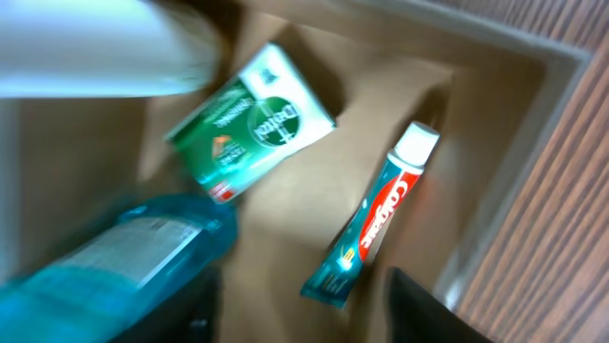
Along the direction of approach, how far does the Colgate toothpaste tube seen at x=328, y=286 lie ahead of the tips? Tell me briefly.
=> About 8.1 cm along the axis.
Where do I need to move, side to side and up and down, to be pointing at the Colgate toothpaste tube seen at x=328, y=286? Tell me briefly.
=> Shift 1.7 cm to the right and 8.7 cm down.
